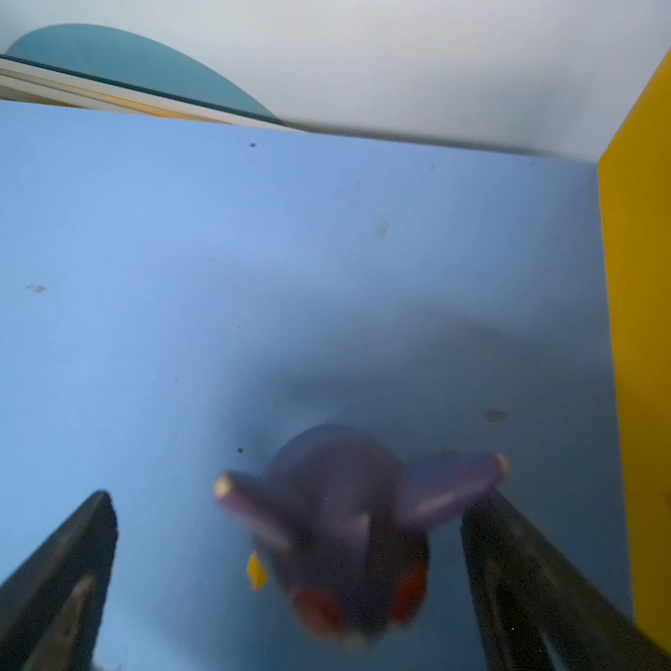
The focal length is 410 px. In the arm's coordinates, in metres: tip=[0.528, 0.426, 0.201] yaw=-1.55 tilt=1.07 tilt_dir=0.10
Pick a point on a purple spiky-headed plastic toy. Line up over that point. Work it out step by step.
Purple spiky-headed plastic toy: at (375, 507)
Spot straight below the gripper: (278, 517)
Gap right in the image ≈ 0.020 m
Gap up in the image ≈ -0.002 m
Image right, in the arm's axes = (cos(yaw), sin(yaw)) = (cos(-1.55), sin(-1.55)) = (0.021, -1.000)
Image up, in the arm's axes = (-sin(yaw), cos(yaw)) = (1.000, 0.021)
Move = gap right × image right + gap up × image up = 0.020 × (0.021, -1.000) + (-0.002) × (1.000, 0.021) = (-0.002, -0.020) m
Goal = tip + move = (0.528, 0.426) + (-0.002, -0.020) = (0.526, 0.406) m
Distance to move = √((-0.002)² + (-0.020)²) = 0.02010 m
Lined up before the move (within 0.02 m)? 0.02010 ≥ 0.02, so no
